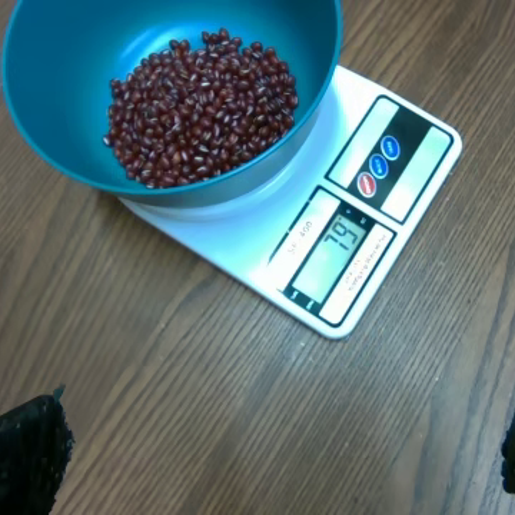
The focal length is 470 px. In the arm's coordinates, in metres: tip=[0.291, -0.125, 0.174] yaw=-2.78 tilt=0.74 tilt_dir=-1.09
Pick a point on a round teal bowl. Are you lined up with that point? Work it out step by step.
Round teal bowl: pixel (80, 42)
Spot straight below the gripper: (326, 401)
Error right in the picture ≈ -0.136 m
Error up in the picture ≈ 0.199 m
Picture right, in the arm's axes = (cos(yaw), sin(yaw)) = (cos(-2.78), sin(-2.78)) = (-0.935, -0.354)
Picture up, in the arm's axes = (-sin(yaw), cos(yaw)) = (0.354, -0.935)
Move = error right · picture right + error up · picture up = -0.136 · (-0.935, -0.354) + 0.199 · (0.354, -0.935) = (0.198, -0.138) m
Target = tip + move = (0.291, -0.125) + (0.198, -0.138) = (0.489, -0.263) m
Distance to move = √(0.198² + (-0.138)²) = 0.241 m
Lined up (within 0.02 m)? 0.241 ≥ 0.02, so no
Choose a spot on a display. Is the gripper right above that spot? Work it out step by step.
Display: pixel (341, 241)
Spot straight below the gripper: (326, 401)
Error right in the picture ≈ 0.010 m
Error up in the picture ≈ 0.091 m
Picture right, in the arm's axes = (cos(yaw), sin(yaw)) = (cos(-2.78), sin(-2.78)) = (-0.935, -0.354)
Picture up, in the arm's axes = (-sin(yaw), cos(yaw)) = (0.354, -0.935)
Move = error right · picture right + error up · picture up = 0.010 · (-0.935, -0.354) + 0.091 · (0.354, -0.935) = (0.023, -0.089) m
Target = tip + move = (0.291, -0.125) + (0.023, -0.089) = (0.314, -0.214) m
Distance to move = √(0.023² + (-0.089)²) = 0.092 m
Lined up (within 0.02 m)? 0.092 ≥ 0.02, so no
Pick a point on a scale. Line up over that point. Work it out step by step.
Scale: pixel (305, 238)
Spot straight below the gripper: (326, 401)
Error right in the picture ≈ -0.011 m
Error up in the picture ≈ 0.093 m
Picture right, in the arm's axes = (cos(yaw), sin(yaw)) = (cos(-2.78), sin(-2.78)) = (-0.935, -0.354)
Picture up, in the arm's axes = (-sin(yaw), cos(yaw)) = (0.354, -0.935)
Move = error right · picture right + error up · picture up = -0.011 · (-0.935, -0.354) + 0.093 · (0.354, -0.935) = (0.043, -0.083) m
Target = tip + move = (0.291, -0.125) + (0.043, -0.083) = (0.334, -0.208) m
Distance to move = √(0.043² + (-0.083)²) = 0.093 m
Lined up already (within 0.02 m)? 0.093 ≥ 0.02, so no
